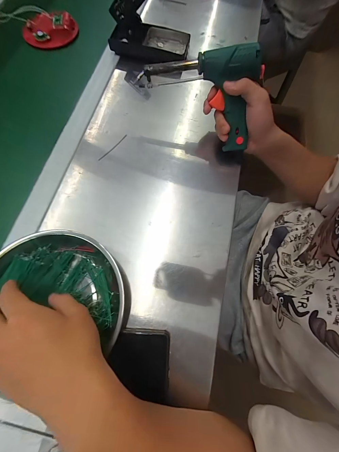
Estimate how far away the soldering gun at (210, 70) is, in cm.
30.3
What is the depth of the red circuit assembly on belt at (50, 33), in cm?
45.7
